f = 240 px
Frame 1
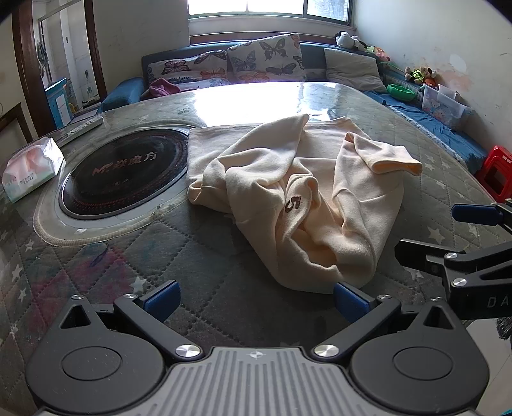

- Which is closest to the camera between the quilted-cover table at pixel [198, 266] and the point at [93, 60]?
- The quilted-cover table at pixel [198, 266], I think.
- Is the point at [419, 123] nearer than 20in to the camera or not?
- No.
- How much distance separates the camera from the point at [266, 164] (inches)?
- It's 9.4in away.
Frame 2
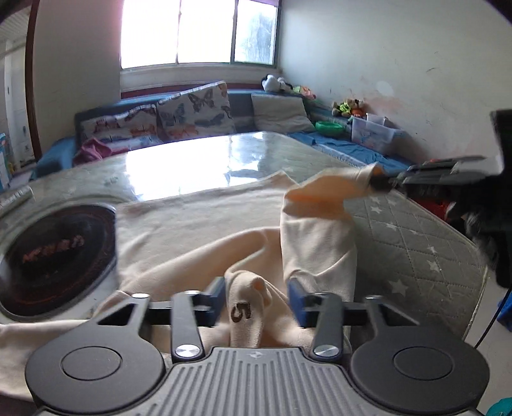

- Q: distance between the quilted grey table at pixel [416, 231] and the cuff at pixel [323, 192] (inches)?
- About 7.1in, straight-line.
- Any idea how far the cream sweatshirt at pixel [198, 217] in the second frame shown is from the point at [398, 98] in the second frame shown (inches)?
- Somewhere around 86.2in.
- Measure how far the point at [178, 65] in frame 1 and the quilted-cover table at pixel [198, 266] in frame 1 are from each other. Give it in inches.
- Somewhere around 69.8in.
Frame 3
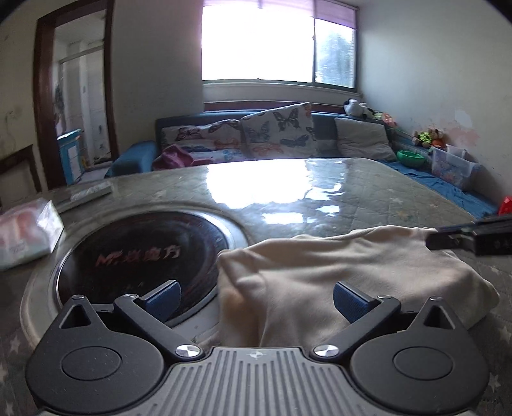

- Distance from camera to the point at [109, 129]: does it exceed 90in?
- No.
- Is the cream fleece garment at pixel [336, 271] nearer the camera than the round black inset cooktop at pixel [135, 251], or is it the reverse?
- I'd say the cream fleece garment.
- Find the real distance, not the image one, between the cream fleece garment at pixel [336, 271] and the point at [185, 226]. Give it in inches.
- ~8.2in
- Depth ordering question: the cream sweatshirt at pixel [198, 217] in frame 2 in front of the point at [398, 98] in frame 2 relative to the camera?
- Yes.
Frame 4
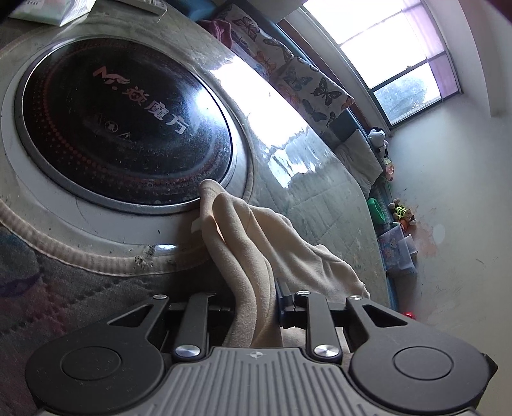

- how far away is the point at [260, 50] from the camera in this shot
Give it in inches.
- Looks like 51.0in.
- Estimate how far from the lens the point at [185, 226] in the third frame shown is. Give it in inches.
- About 12.4in.
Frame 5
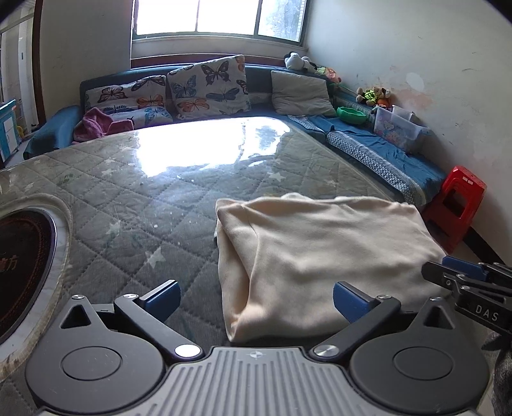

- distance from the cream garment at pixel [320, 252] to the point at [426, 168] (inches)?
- My estimate is 64.9in.
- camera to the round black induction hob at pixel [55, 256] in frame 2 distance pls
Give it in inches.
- The depth is 8.6in.
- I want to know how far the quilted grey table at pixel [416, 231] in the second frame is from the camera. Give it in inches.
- It's roughly 12.3in from the lens.
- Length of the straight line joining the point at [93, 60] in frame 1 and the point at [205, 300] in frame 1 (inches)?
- Looks like 86.1in.
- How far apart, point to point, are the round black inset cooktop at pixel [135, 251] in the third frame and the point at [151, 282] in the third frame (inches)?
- Best guess: 2.5in.
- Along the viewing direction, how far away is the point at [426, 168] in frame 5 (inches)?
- I'd say 52.7in.
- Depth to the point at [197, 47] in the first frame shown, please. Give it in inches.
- It's roughly 56.0in from the lens.
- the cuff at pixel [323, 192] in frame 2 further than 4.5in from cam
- Yes.
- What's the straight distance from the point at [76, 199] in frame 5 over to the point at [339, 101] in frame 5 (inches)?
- About 92.6in, straight-line.
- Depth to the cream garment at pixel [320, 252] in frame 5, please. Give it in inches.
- The cream garment at pixel [320, 252] in frame 5 sits about 8.7in away.
